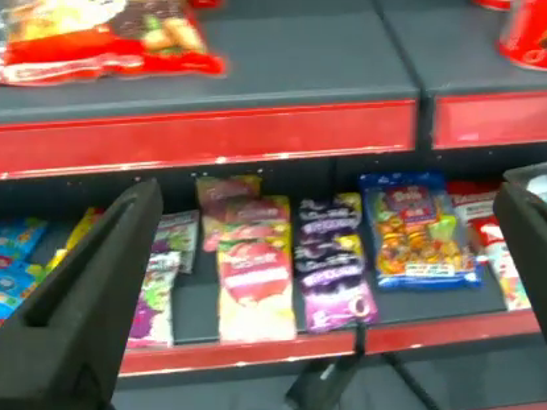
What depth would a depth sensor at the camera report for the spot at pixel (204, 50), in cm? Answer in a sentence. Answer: The spot at pixel (204, 50) appears at a camera distance of 36.0 centimeters.
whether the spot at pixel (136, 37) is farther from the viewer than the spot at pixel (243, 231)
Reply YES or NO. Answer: NO
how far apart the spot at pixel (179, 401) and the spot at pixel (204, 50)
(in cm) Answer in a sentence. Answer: Going straight from the spot at pixel (179, 401) to the spot at pixel (204, 50) covers 82.3 centimeters.
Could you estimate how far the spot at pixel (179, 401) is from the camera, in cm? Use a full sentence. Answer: The distance from the camera to the spot at pixel (179, 401) comes out to 94.6 centimeters.
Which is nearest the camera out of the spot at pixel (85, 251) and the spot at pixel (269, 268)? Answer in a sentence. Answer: When the spot at pixel (85, 251) and the spot at pixel (269, 268) are compared by distance to the camera, the closer is the spot at pixel (85, 251).
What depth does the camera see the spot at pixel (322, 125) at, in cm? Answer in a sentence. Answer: The spot at pixel (322, 125) is at a depth of 33.4 centimeters.
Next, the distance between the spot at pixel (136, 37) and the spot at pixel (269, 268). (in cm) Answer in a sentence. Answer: As the crow flies, the spot at pixel (136, 37) to the spot at pixel (269, 268) is 41.7 centimeters.
